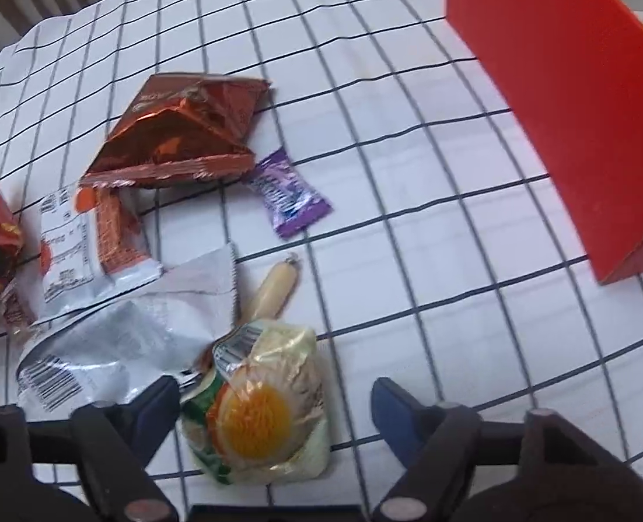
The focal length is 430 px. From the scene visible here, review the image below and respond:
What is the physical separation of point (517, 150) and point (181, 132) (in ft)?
0.556

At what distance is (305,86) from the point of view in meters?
0.251

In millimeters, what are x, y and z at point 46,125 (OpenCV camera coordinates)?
(-219, -114, 291)

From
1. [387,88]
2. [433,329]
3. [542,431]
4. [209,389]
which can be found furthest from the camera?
[387,88]

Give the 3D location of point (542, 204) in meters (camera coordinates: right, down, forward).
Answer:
(0.110, -0.029, 0.194)

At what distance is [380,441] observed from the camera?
6.38 inches

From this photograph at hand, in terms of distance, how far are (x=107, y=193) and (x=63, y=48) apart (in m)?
0.275

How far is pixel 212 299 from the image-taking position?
0.535ft

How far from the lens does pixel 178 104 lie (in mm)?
184

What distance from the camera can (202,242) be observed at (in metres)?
0.214

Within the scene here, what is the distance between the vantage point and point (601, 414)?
0.149m

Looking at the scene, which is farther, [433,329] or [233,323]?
[433,329]

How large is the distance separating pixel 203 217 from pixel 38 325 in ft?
0.378

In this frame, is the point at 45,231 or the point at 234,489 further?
the point at 45,231

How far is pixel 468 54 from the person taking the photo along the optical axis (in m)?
0.244

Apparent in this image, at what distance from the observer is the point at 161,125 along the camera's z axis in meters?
0.184

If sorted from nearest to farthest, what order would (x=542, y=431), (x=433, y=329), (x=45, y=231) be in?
1. (x=542, y=431)
2. (x=433, y=329)
3. (x=45, y=231)

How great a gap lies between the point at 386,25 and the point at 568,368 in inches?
9.37

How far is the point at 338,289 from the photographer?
19.3 cm

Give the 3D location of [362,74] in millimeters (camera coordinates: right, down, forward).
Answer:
(26, -113, 248)

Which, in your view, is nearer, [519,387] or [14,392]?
[519,387]

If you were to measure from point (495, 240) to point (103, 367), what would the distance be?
189 mm

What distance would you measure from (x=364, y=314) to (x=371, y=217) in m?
0.048
